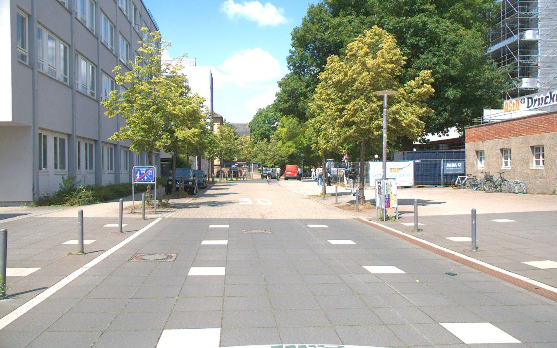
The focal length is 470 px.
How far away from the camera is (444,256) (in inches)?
345

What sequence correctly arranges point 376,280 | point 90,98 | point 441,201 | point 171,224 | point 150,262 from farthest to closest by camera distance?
point 90,98
point 441,201
point 171,224
point 150,262
point 376,280

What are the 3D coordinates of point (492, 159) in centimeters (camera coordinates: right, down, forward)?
(1320, -68, 2946)

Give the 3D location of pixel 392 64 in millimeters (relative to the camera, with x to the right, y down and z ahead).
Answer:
(4381, -4051, 18666)

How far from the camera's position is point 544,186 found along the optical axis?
24622 millimetres

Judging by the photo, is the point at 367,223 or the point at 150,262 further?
the point at 367,223

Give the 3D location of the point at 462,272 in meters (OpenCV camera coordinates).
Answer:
(2.79, 1.50, 7.27)

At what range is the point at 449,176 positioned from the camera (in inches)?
1398

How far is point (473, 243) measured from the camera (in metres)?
9.35

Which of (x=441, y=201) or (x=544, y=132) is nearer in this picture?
(x=441, y=201)

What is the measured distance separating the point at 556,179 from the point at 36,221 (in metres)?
23.3

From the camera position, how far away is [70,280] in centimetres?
642

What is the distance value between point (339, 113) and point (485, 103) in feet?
79.3

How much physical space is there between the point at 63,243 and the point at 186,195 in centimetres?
1719

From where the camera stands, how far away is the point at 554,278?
22.3 ft

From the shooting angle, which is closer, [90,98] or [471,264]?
[471,264]

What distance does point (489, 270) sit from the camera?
7.49m

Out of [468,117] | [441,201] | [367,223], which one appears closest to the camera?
[367,223]

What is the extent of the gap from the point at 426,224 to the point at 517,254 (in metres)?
4.67

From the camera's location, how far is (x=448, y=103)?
37.5 metres

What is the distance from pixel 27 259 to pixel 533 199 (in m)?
19.9

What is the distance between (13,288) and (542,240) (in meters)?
10.0

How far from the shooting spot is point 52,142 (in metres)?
21.6
